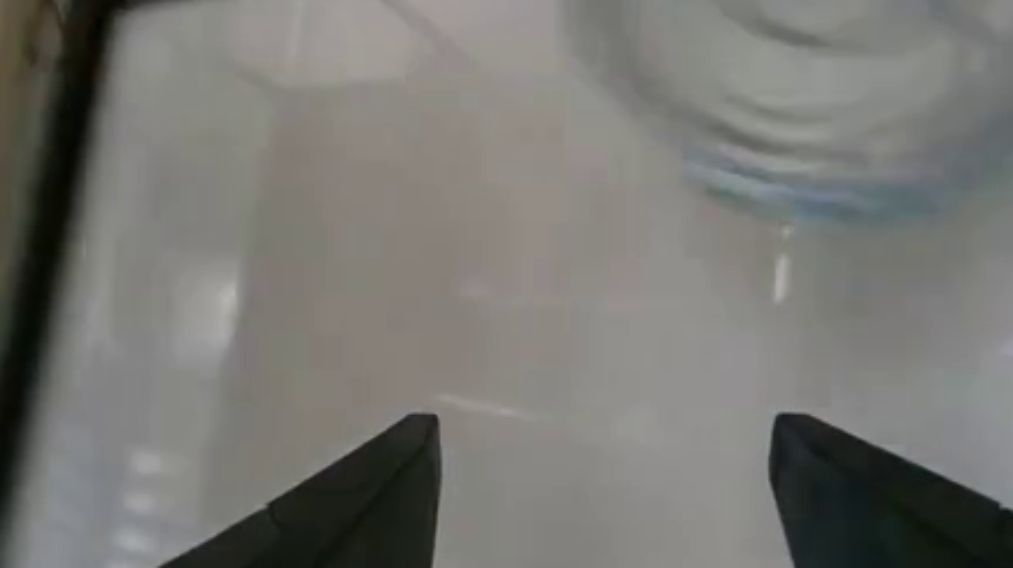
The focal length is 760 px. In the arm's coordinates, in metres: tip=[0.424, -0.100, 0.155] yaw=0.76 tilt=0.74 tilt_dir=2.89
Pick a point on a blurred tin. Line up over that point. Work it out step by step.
Blurred tin: pixel (860, 47)
Spot straight below the gripper: (785, 482)
Offset right in the picture: about 0.039 m
Offset up in the picture: about 0.149 m
Picture right, in the arm's axes = (cos(yaw), sin(yaw)) = (cos(0.76), sin(0.76)) = (0.725, 0.689)
Picture up, in the arm's axes = (-sin(yaw), cos(yaw)) = (-0.689, 0.725)
Move = offset right * picture right + offset up * picture up = 0.039 * (0.725, 0.689) + 0.149 * (-0.689, 0.725) = (-0.074, 0.135) m
Target = tip + move = (0.424, -0.100) + (-0.074, 0.135) = (0.350, 0.035) m
Distance to move = sqrt((-0.074)^2 + 0.135^2) = 0.154 m
Lined up already (within 0.02 m)? 0.154 >= 0.02, so no
